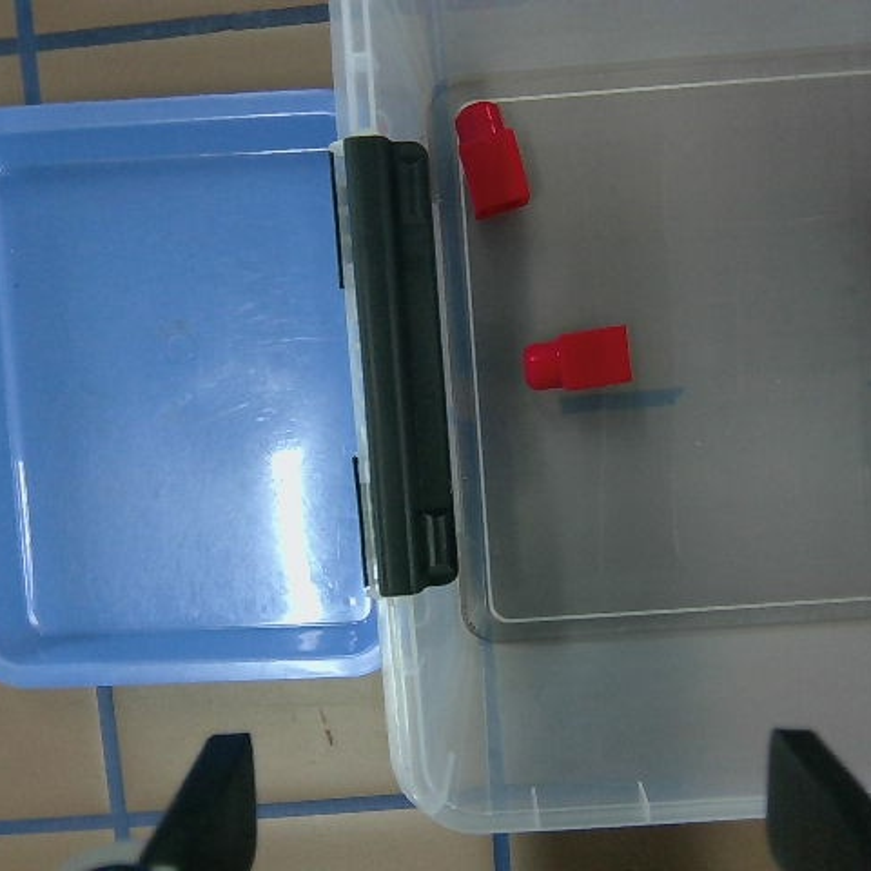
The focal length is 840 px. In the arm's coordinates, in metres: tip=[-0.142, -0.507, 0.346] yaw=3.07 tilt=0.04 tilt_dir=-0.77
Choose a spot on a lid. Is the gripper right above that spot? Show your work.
Lid: pixel (142, 349)
Where the gripper would land: (490, 488)
Error right in the picture ~ -0.209 m
Error up in the picture ~ 0.086 m
Picture right, in the arm's axes = (cos(yaw), sin(yaw)) = (cos(3.07), sin(3.07)) = (-0.997, 0.072)
Picture up, in the arm's axes = (-sin(yaw), cos(yaw)) = (-0.072, -0.997)
Move = error right * picture right + error up * picture up = -0.209 * (-0.997, 0.072) + 0.086 * (-0.072, -0.997) = (0.202, -0.101) m
New position = tip + move = (-0.142, -0.507) + (0.202, -0.101) = (0.060, -0.608) m
Distance to move = sqrt(0.202**2 + (-0.101)**2) = 0.226 m
Lined up (within 0.02 m)? 0.226 >= 0.02, so no
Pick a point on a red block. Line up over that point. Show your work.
Red block: pixel (489, 146)
Where the gripper would land: (490, 488)
Error right in the picture ~ 0.001 m
Error up in the picture ~ 0.193 m
Picture right, in the arm's axes = (cos(yaw), sin(yaw)) = (cos(3.07), sin(3.07)) = (-0.997, 0.072)
Picture up, in the arm's axes = (-sin(yaw), cos(yaw)) = (-0.072, -0.997)
Move = error right * picture right + error up * picture up = 0.001 * (-0.997, 0.072) + 0.193 * (-0.072, -0.997) = (-0.015, -0.192) m
New position = tip + move = (-0.142, -0.507) + (-0.015, -0.192) = (-0.157, -0.699) m
Distance to move = sqrt((-0.015)**2 + (-0.192)**2) = 0.193 m
Lined up before moving (within 0.02 m)? 0.193 >= 0.02, so no
